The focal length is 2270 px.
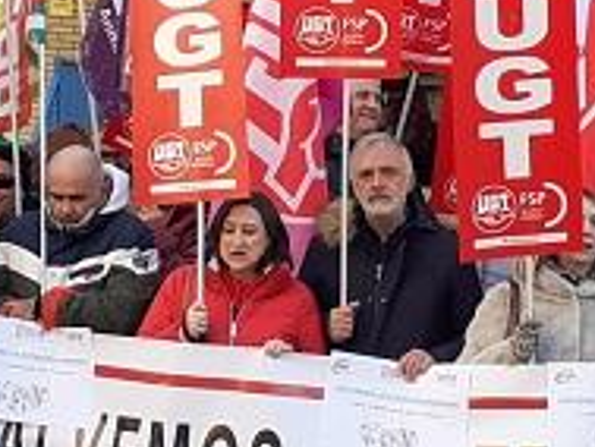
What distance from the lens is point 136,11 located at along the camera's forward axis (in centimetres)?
664

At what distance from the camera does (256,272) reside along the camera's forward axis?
262 inches

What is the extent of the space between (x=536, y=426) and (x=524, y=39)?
1.07 meters

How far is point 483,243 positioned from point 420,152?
347 centimetres

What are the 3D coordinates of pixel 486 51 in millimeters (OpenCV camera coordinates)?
(524, -476, 6298)

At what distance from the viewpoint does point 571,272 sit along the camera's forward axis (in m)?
6.44

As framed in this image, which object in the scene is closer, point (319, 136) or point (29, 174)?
point (319, 136)

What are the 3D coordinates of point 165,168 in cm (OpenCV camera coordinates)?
(-38, -16, 654)

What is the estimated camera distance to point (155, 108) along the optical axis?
6575 mm

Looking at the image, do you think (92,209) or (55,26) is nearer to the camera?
(92,209)

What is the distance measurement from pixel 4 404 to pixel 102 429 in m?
0.33

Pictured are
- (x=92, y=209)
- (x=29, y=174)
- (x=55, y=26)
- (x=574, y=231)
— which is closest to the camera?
(x=574, y=231)

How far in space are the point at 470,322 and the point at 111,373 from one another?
42.0 inches

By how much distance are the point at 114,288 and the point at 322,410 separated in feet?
2.86

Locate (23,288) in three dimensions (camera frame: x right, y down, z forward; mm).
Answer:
(-887, 209, 7334)

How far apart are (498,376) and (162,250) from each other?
1.78 m

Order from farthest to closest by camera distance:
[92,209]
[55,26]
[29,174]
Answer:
[55,26]
[29,174]
[92,209]

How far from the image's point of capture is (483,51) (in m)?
6.30

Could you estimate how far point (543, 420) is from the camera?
6.28 m

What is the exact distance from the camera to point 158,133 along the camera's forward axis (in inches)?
258

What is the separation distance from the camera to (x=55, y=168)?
7461 millimetres

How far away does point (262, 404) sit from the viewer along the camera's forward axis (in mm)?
6487
